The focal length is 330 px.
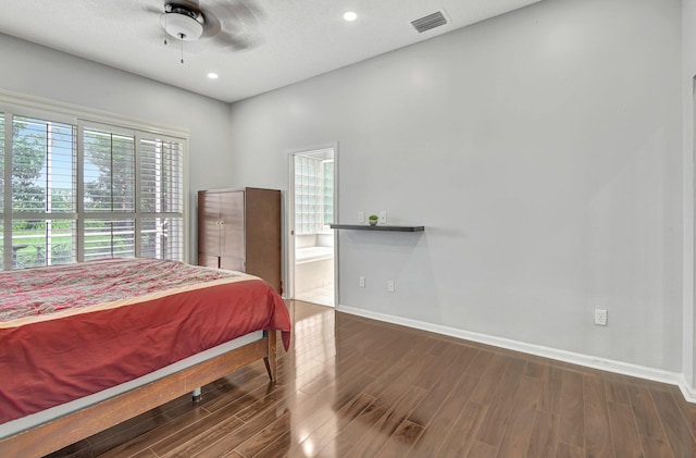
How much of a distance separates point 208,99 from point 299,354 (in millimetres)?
4103

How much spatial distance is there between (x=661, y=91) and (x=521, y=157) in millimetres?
968

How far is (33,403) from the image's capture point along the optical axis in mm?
1323

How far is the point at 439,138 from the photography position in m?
3.34

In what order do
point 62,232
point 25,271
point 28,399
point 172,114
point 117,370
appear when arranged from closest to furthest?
point 28,399
point 117,370
point 25,271
point 62,232
point 172,114

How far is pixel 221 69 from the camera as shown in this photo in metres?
4.04

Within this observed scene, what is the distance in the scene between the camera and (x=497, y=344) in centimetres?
302

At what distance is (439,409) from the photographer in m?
2.05

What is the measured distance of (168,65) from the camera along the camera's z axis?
3.95 meters

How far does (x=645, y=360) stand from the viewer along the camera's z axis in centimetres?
244

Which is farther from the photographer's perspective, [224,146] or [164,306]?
[224,146]

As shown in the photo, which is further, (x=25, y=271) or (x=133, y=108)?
(x=133, y=108)

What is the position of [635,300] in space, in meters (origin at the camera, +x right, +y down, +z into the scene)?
(2.15, 0.54, 2.47)

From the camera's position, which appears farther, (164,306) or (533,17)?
(533,17)

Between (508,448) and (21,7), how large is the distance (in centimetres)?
482

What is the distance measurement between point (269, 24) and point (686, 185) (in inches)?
139

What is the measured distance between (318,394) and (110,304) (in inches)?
53.0

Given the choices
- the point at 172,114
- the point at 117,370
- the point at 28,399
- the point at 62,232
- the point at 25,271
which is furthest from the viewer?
the point at 172,114

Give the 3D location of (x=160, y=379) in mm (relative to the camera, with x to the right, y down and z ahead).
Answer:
(-1012, 809, 1786)

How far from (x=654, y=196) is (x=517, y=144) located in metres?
1.03

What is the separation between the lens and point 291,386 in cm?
230

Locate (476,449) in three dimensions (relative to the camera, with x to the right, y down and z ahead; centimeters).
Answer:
(66, 113, 170)

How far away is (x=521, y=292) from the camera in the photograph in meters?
2.92
